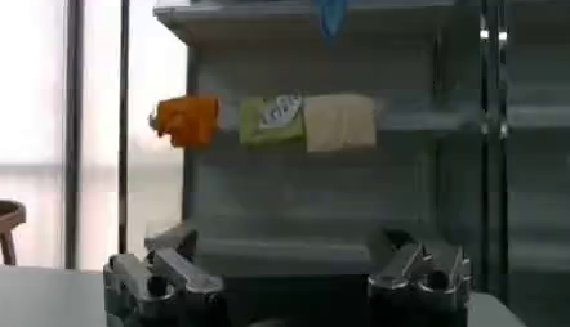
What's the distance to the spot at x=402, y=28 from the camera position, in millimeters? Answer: 1357 mm
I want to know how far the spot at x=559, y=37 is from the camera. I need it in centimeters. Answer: 141.1 cm
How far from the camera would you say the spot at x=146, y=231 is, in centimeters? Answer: 131.0 cm
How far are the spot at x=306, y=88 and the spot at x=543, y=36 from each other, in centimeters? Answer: 80.8 cm
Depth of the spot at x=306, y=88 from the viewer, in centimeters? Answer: 159.0 cm
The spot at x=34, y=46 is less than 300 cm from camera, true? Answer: Yes
